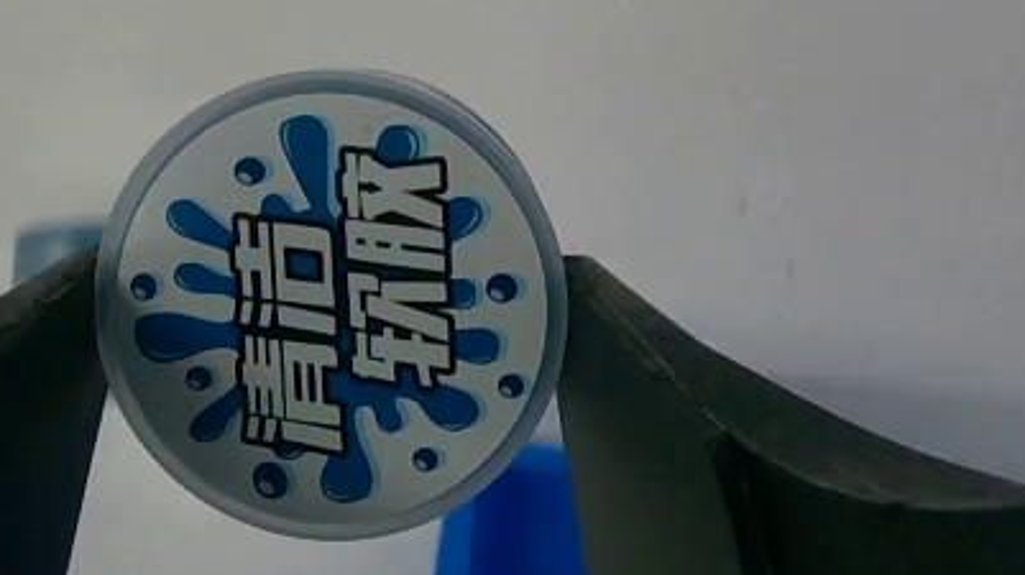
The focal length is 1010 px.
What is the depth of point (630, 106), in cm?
46.7
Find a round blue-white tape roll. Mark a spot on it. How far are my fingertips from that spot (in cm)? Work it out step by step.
Where the fingertips would meet: at (330, 277), depth ~ 14.9 cm
Round blue-white tape roll: at (333, 307), depth ~ 13.1 cm
Forward = object depth - fingertip depth = 13.1 - 14.9 = -1.8 cm
Right of the fingertips ~ 0.1 cm
Down from the fingertips ~ 0.2 cm
Straight-line distance = sqrt(forward**2 + right**2 + down**2) = sqrt((-1.8)**2 + 0.1**2 + 0.2**2) = 1.8 cm
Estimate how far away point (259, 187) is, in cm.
13.0
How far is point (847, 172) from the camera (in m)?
0.443
